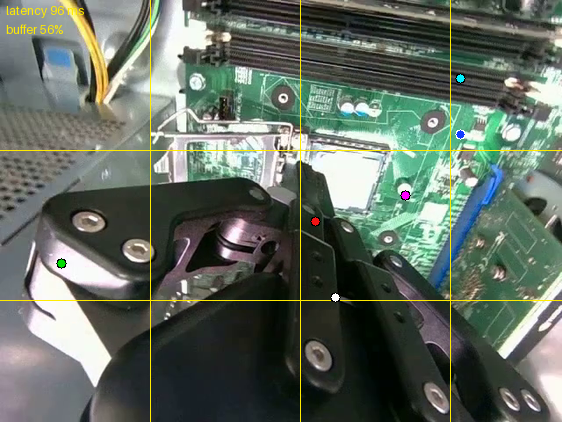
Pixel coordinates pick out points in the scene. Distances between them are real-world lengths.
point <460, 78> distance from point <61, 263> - 7 in
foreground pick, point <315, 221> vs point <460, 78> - Point <315, 221>
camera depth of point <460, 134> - 7 in
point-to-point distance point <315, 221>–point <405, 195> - 4 in
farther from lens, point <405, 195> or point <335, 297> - Point <405, 195>
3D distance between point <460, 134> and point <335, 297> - 5 in
